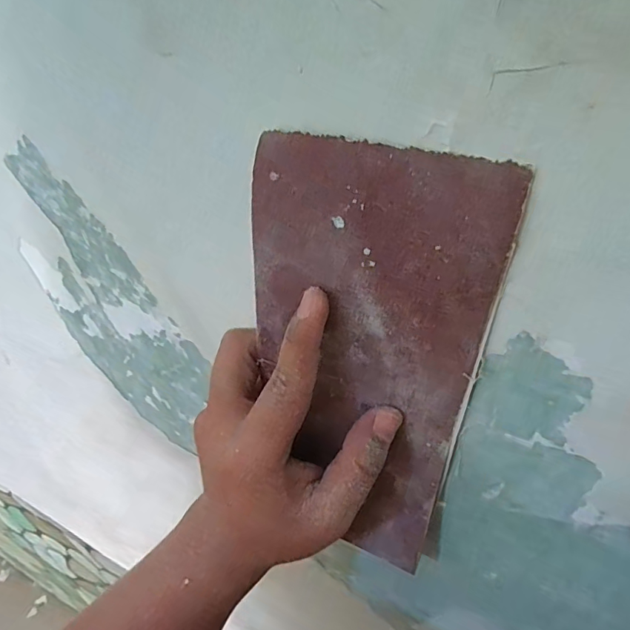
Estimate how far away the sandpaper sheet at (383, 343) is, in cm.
22.8
